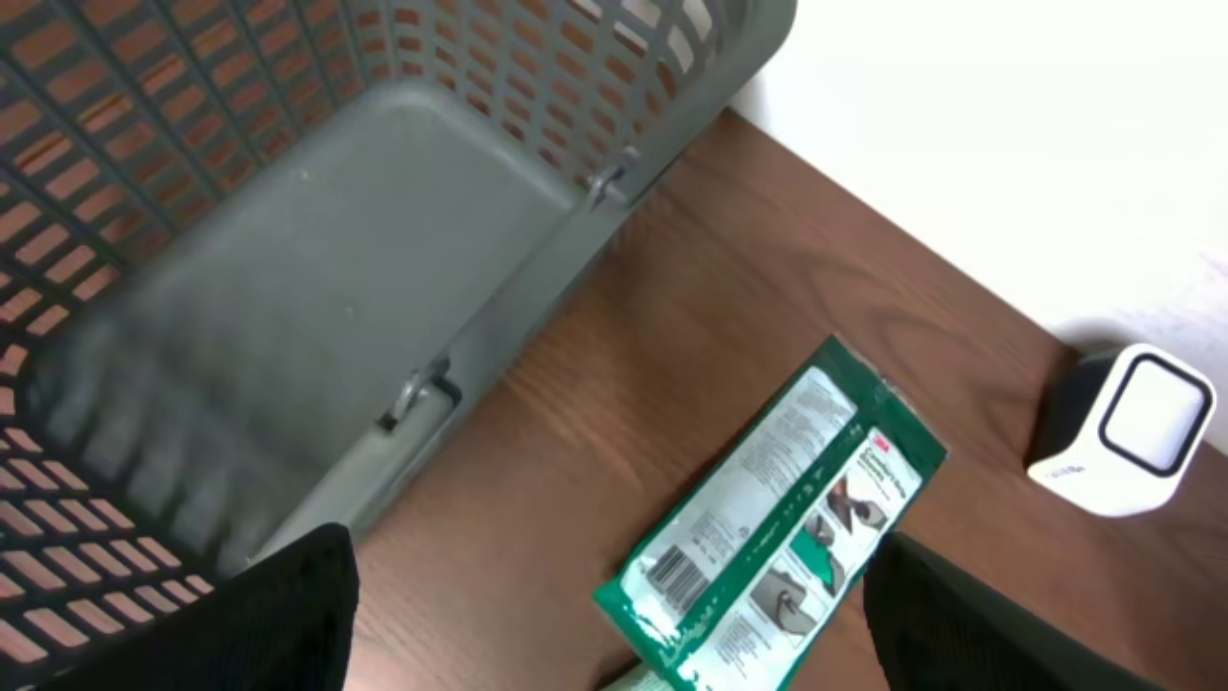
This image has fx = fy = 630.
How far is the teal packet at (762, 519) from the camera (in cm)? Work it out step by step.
Physical size ≈ 13.1 cm
Edge pixels: (712, 474), (845, 593)
Apparent size = √((845 − 712)² + (593 − 474)²) = 178 px
Depth = focal length × physical size ÷ apparent size = 630 × 13.1 ÷ 178 = 46.4 cm
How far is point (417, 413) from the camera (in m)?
0.19
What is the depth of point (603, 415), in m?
0.48
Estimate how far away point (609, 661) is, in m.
0.43
